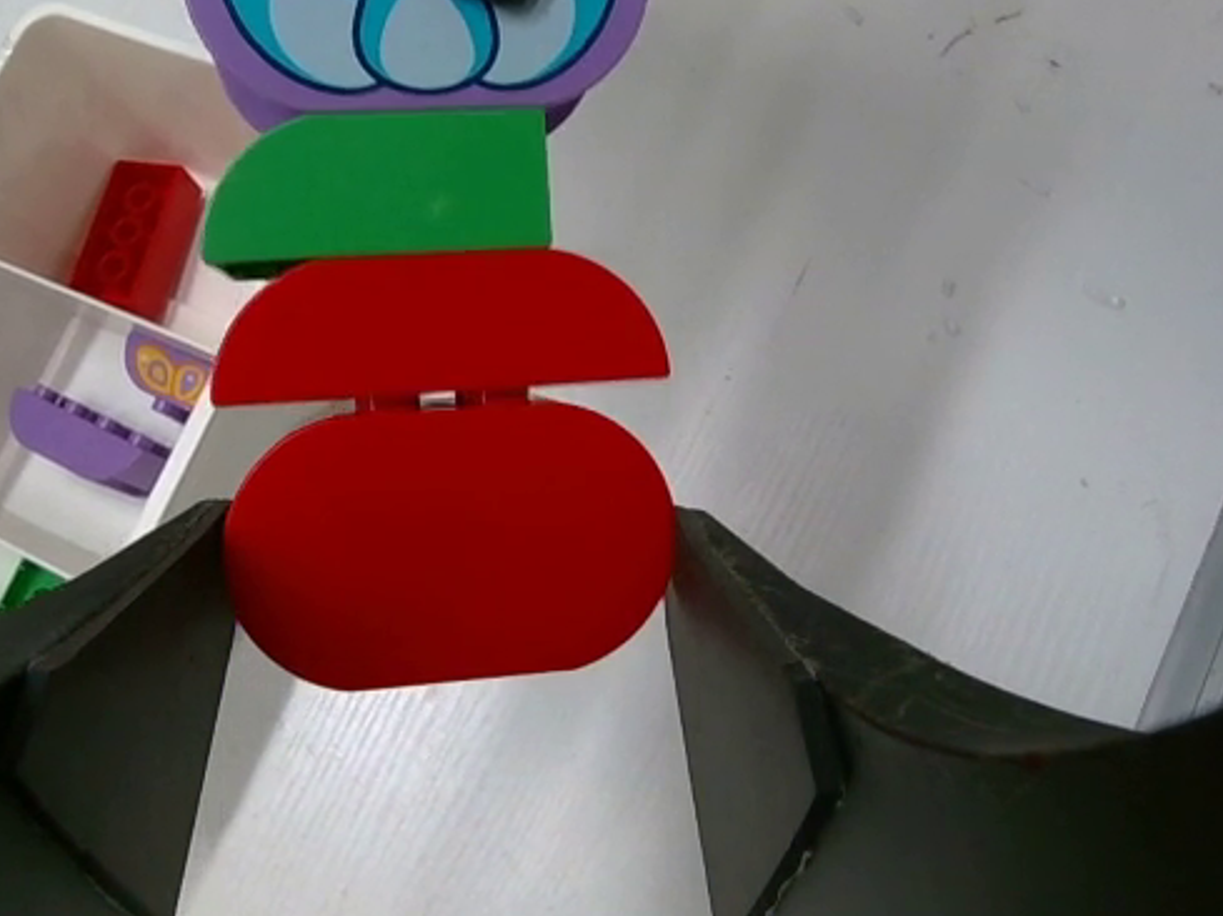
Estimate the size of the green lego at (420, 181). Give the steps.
True size: about 4.5 cm
Edges: (210, 204), (546, 168)
Apparent size = sqrt((546 - 210)^2 + (204 - 168)^2) = 338 px
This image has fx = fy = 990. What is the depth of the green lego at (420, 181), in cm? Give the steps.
Distance from the camera = focal length * true size / apparent size = 990 * 4.5 / 338 = 13.2 cm
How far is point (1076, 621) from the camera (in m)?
0.320
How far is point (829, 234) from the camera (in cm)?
36.9
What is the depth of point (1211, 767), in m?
0.040
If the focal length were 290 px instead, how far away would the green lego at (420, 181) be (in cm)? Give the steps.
Distance from the camera = focal length * true size / apparent size = 290 * 4.5 / 338 = 3.9 cm
